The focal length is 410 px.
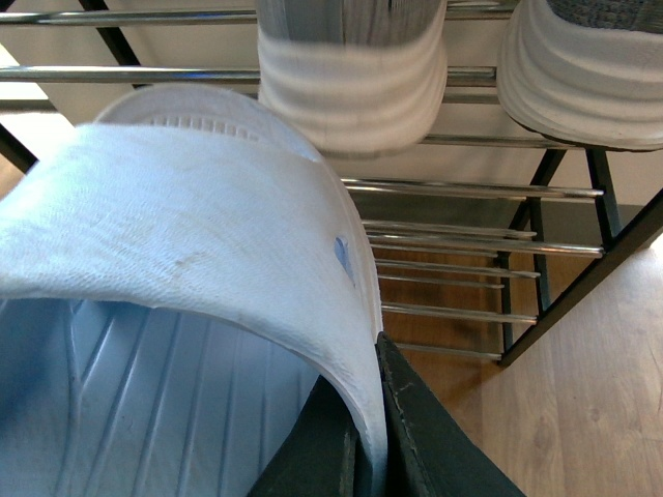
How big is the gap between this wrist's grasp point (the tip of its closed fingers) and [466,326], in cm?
61.0

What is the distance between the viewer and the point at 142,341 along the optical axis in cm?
13.9

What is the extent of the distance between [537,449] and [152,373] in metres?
0.61

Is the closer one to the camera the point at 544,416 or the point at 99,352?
the point at 99,352

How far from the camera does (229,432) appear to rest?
0.403ft

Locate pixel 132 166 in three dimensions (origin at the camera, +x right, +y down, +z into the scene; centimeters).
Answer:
(-3.5, -1.5, 7.2)

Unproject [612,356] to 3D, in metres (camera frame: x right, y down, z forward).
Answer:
(0.430, 0.158, 0.626)

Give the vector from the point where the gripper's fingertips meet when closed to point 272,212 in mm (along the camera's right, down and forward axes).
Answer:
(-19, -30, -25)

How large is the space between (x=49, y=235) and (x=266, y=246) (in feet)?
0.11

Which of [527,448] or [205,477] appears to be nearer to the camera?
[205,477]

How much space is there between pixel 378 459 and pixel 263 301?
32 mm

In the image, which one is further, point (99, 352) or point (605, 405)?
point (605, 405)

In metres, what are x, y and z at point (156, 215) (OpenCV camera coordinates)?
(-0.028, -0.006, 0.065)

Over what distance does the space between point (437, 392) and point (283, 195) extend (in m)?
0.62

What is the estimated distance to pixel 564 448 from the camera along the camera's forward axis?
0.57 metres

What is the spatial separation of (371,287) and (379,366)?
0.100 feet

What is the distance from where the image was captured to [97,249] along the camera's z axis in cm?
6.0

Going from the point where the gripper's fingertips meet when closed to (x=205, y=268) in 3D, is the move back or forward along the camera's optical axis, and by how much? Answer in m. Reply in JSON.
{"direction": "back", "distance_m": 0.039}

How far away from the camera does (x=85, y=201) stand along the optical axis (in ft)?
0.22

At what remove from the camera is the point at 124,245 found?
61 millimetres

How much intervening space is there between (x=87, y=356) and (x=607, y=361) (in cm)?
71.4

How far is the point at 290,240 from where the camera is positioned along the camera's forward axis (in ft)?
0.24

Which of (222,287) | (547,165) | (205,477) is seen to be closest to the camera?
(222,287)

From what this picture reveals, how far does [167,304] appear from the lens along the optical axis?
5.8cm

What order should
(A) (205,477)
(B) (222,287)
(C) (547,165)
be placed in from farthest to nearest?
(C) (547,165), (A) (205,477), (B) (222,287)

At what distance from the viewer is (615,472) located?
551mm

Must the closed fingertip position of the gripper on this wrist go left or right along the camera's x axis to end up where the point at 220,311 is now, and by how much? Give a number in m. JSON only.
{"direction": "left", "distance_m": 0.024}
